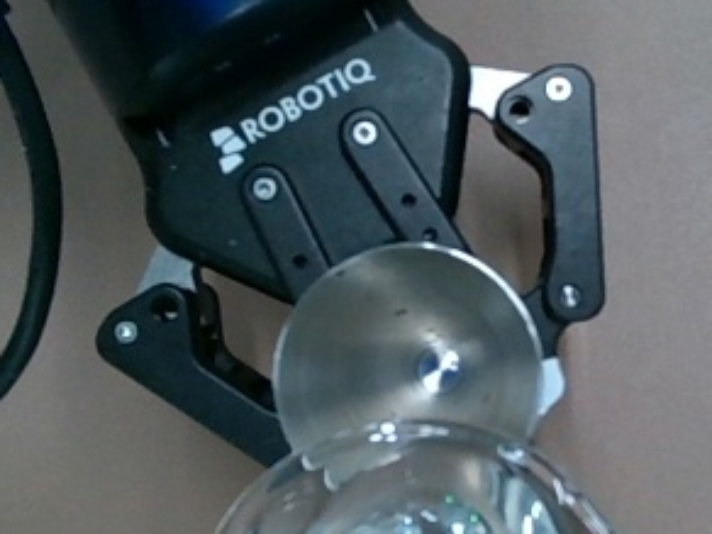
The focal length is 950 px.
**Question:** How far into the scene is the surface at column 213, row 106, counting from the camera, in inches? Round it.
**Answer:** 7 inches

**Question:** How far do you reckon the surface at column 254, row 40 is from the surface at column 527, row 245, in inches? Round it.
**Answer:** 6 inches

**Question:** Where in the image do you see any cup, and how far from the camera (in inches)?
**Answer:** column 408, row 369, 6 inches

